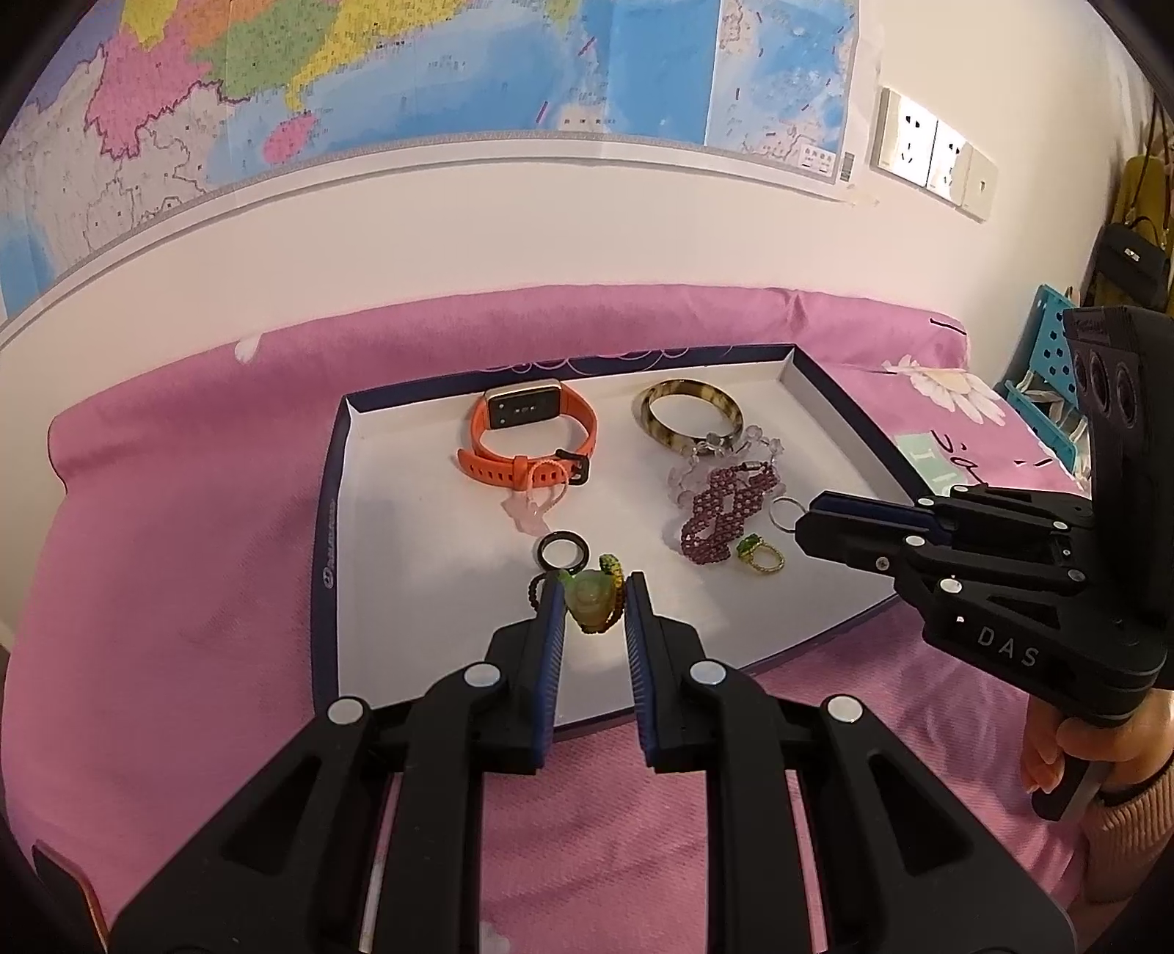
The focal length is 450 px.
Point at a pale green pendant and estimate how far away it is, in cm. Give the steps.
Position in the image: (591, 604)
Edges: (586, 569), (598, 629)
Apparent size = √((598 - 586)² + (629 - 569)²) = 61 px
Actual size ≈ 1.8 cm
Distance from the camera = focal length · actual size / apparent size = 450 · 1.8 / 61 = 13.3 cm
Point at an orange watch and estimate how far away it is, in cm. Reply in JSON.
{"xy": [531, 438], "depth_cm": 24.3}
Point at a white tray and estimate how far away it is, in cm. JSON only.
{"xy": [412, 588], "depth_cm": 17.5}
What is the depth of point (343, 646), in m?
0.143
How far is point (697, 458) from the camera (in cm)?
23.4
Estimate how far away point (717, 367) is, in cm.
28.3
